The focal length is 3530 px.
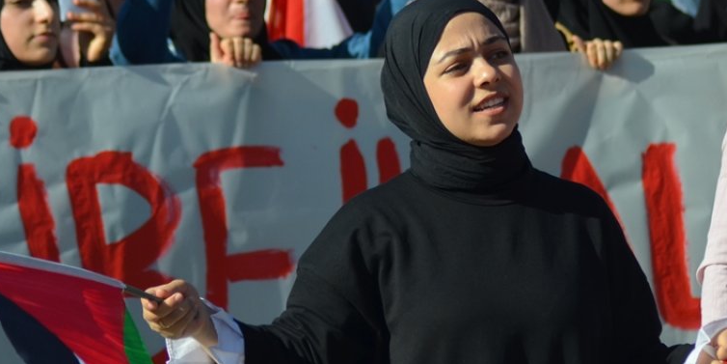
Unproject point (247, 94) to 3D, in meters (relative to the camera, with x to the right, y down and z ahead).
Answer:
(-0.30, -0.23, 9.17)

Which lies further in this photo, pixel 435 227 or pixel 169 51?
pixel 169 51

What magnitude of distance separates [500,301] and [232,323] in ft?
1.46

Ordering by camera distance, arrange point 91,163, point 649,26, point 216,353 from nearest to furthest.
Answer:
1. point 216,353
2. point 91,163
3. point 649,26

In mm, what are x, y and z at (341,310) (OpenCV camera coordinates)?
(-35, 209, 5753)

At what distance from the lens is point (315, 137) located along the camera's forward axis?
919 cm

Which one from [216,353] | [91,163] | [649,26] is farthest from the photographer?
[649,26]

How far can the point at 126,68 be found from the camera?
901 centimetres

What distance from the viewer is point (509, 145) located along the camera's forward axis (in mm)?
5944

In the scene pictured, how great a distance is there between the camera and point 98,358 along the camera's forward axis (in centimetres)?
588

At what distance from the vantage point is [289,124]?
30.1 ft

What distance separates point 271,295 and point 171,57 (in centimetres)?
119

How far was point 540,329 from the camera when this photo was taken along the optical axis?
18.7 feet

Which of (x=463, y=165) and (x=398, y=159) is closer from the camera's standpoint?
(x=463, y=165)

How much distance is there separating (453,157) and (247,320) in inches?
127

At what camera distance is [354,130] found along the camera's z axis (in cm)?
926

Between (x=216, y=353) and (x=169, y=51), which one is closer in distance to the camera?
(x=216, y=353)

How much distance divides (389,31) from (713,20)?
6236 mm

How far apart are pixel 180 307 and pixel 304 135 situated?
3791 mm

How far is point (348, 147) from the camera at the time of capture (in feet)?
30.3

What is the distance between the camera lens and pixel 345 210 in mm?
5911

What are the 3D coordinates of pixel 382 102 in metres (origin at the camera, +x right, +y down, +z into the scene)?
(0.05, -0.21, 9.40)

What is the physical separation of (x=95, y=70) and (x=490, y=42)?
3133 mm
